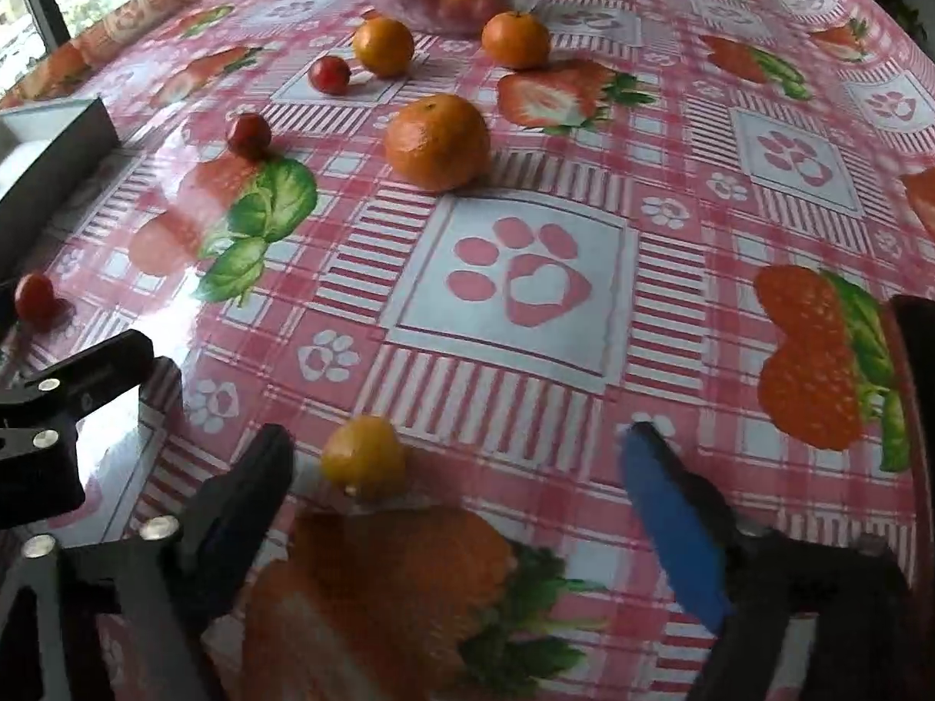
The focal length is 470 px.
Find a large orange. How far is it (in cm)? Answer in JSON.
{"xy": [438, 134], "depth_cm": 15.8}
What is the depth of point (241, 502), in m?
0.07
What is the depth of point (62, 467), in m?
0.08
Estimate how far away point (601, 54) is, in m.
0.25
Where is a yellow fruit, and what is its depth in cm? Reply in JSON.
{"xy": [361, 457], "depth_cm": 10.6}
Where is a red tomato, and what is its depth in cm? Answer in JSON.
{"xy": [327, 75], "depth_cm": 22.4}
